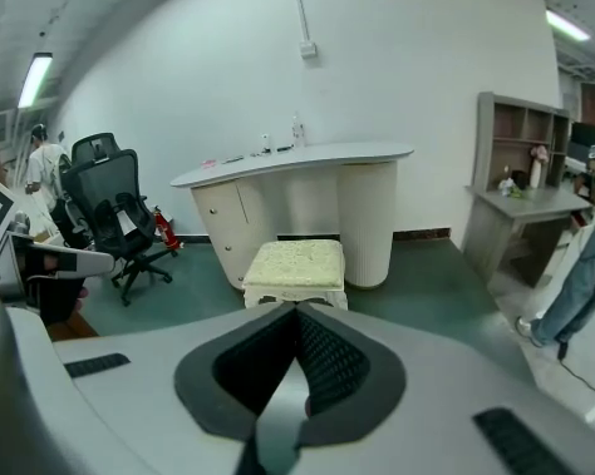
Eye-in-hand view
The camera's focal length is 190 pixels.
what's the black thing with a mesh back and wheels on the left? it's an office chair.
Which is more close to camera, the stool seen at <295, 263> or pixel <419, 143>? The stool seen at <295, 263>.
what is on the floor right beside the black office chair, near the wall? a red fire extinguisher is on the floor next to the chair.
What is the depth value of pixel <320, 124>? 0.97 m.
Please tell me the depth of pixel <178, 209> as seen from the camera. 1.52 m.
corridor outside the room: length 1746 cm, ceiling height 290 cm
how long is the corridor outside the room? 1746 cm
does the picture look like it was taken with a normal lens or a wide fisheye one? it looks like a wide fisheye lens, since the edges are clearly bent.
